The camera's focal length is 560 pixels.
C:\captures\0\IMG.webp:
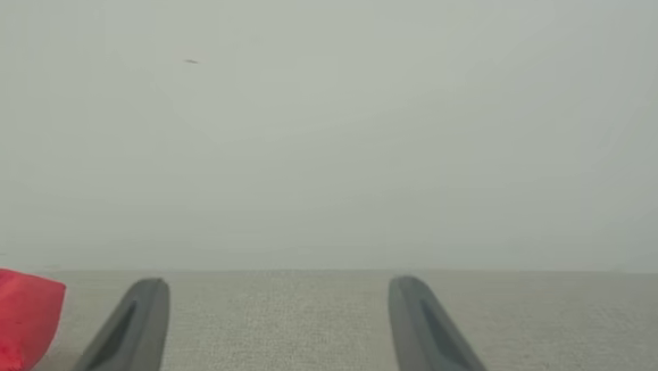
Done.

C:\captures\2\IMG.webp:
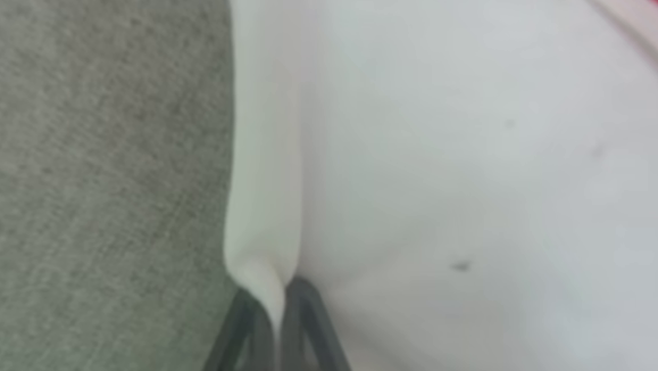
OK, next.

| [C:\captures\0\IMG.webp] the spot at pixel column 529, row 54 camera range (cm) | 61 |
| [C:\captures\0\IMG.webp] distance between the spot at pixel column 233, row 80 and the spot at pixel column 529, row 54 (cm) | 31 |
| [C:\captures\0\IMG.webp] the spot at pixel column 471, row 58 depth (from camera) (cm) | 61 |
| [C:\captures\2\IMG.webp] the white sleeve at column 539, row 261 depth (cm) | 10 |
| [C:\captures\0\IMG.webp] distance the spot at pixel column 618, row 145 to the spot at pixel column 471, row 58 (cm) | 20 |
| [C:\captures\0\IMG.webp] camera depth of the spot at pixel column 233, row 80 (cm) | 62 |
